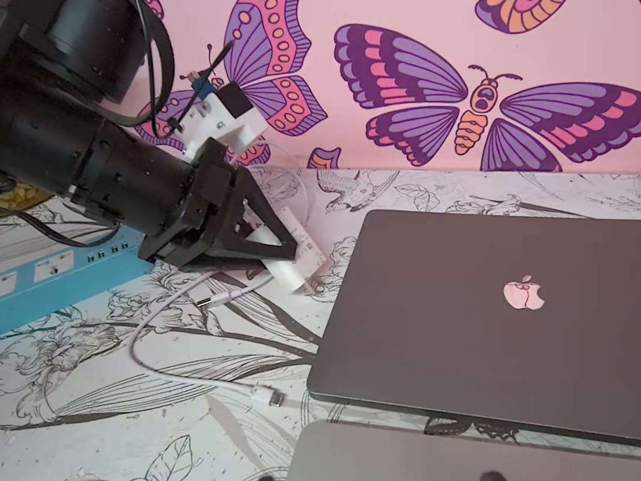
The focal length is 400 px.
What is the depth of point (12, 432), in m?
0.296
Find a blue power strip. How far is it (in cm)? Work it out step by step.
Location: (24, 294)
Edges: (41, 259), (61, 308)
Size in the image = √((61 − 41)² + (308 − 259)²) = 53 px
True size ≈ 5.1 cm
Depth = focal length × true size ÷ size in the image = 400 × 5.1 ÷ 53 = 38.5 cm
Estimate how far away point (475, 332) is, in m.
0.305
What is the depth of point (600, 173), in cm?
46.8
